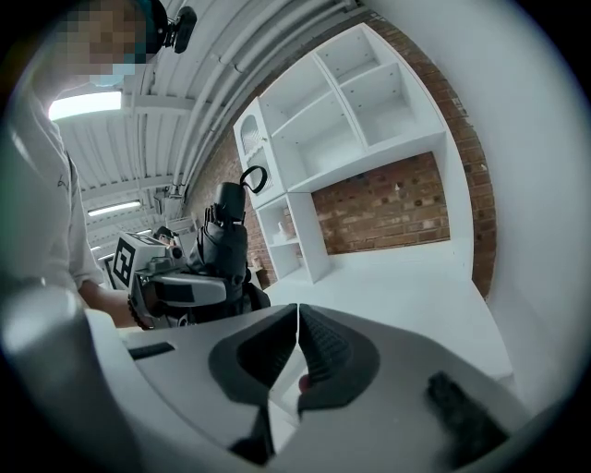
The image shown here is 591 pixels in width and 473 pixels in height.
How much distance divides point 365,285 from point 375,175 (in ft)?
1.965

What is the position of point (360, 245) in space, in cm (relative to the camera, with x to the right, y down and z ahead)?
(41.3, 6.5, 84.9)

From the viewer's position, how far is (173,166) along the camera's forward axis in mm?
2268

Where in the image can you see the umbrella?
(227, 243)

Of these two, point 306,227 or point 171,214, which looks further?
point 171,214

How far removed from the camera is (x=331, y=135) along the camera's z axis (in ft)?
2.331

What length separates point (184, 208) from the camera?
11.780 feet

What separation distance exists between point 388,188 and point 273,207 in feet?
2.342

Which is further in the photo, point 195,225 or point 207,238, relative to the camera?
point 195,225

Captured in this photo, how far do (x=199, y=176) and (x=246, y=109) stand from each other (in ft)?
7.337

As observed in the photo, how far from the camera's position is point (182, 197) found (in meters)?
2.984

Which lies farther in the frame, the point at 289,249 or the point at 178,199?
the point at 178,199

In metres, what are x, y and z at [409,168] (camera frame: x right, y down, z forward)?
(0.596, -0.351, 0.575)

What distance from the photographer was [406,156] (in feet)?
1.629

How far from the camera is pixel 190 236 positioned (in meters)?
2.292

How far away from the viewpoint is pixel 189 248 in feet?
7.353

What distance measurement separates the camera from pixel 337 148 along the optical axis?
71.5 cm

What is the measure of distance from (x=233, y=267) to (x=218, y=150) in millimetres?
2256
